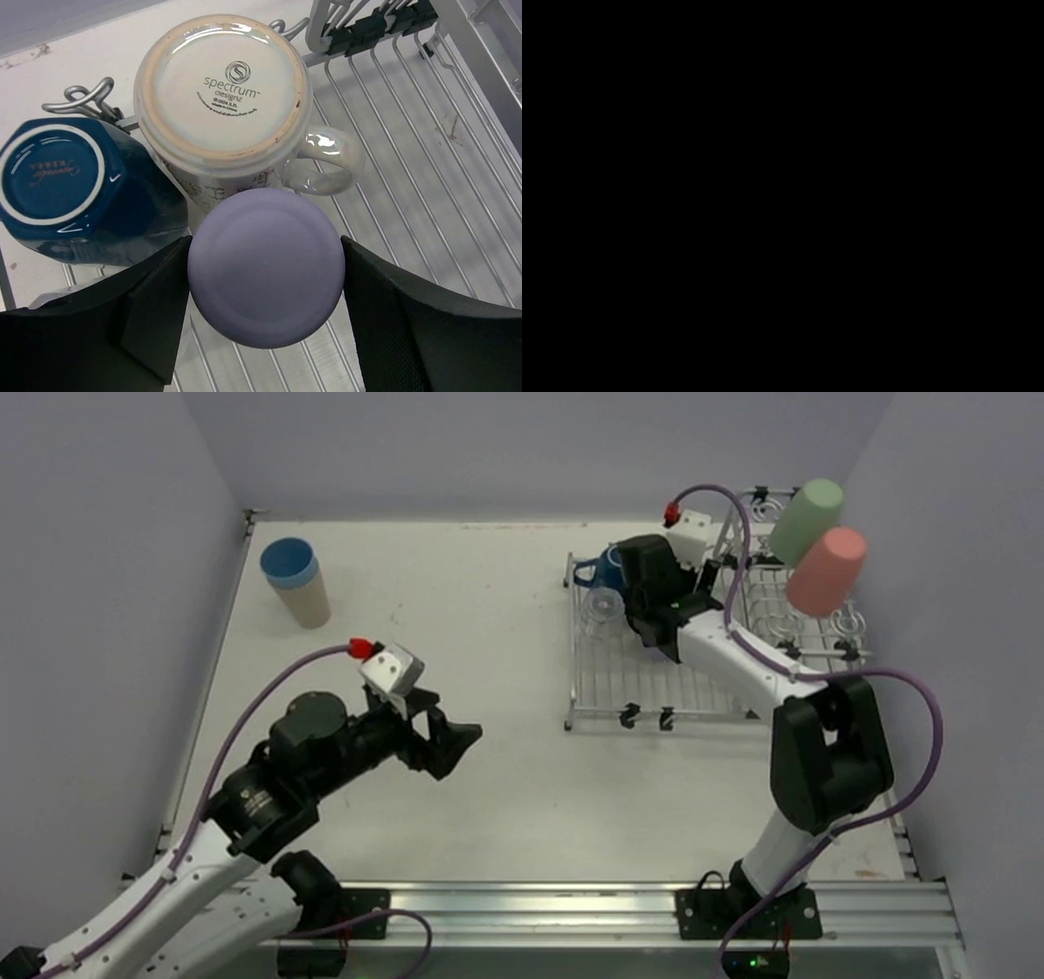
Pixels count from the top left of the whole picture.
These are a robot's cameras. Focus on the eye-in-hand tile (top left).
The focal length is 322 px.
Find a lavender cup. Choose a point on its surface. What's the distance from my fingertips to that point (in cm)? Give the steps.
Where the fingertips would meet: at (264, 240), depth ~ 14.9 cm
Lavender cup: at (265, 261), depth ~ 12.0 cm
Forward = object depth - fingertip depth = 12.0 - 14.9 = -2.9 cm
Right of the fingertips ~ 0.1 cm
Down from the fingertips ~ 0.5 cm
Total distance = sqrt(forward**2 + right**2 + down**2) = sqrt((-2.9)**2 + 0.1**2 + 0.5**2) = 2.9 cm
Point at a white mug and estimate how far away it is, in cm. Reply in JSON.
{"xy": [221, 86], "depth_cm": 15.0}
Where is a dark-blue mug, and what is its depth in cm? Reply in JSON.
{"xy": [61, 188], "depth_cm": 13.9}
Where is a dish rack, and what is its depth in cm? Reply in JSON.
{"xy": [424, 163], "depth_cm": 32.1}
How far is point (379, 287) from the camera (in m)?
0.100
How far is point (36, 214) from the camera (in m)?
0.135
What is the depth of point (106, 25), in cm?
33.7
